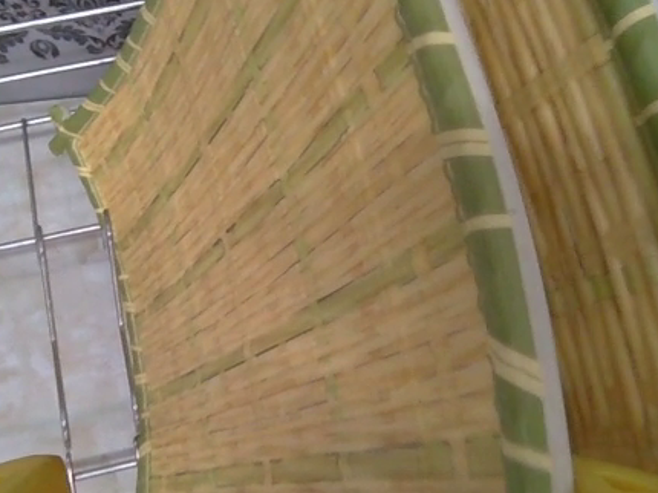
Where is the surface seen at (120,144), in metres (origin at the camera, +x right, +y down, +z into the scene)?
(-0.087, -0.043, 0.248)

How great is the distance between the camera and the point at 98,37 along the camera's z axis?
278 mm

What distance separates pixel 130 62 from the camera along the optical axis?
0.228m

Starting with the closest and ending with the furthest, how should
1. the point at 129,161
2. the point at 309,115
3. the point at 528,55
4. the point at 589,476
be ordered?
the point at 589,476
the point at 528,55
the point at 309,115
the point at 129,161

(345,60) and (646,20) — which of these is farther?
(345,60)

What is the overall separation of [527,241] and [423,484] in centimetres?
4.8

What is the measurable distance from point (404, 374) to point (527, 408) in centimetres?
3.3

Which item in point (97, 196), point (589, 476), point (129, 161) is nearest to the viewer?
point (589, 476)

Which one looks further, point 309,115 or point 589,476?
point 309,115

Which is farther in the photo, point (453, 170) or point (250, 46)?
point (250, 46)

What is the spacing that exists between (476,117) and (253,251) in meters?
0.090

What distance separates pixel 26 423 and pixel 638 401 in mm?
271

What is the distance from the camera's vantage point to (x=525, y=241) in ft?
0.285

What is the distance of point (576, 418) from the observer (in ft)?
0.343

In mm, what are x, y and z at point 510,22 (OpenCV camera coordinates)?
(32, -40, 109)

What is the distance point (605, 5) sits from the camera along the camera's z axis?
3.89 inches

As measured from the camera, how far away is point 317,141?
5.31 inches

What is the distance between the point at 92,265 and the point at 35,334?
4.3 cm

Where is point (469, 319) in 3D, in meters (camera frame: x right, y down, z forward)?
(0.021, 0.011, 0.094)

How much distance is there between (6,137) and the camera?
31.1 cm

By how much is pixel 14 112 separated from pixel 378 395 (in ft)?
0.919

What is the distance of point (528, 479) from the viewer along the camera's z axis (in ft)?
0.263

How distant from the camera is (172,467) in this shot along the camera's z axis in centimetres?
22.4
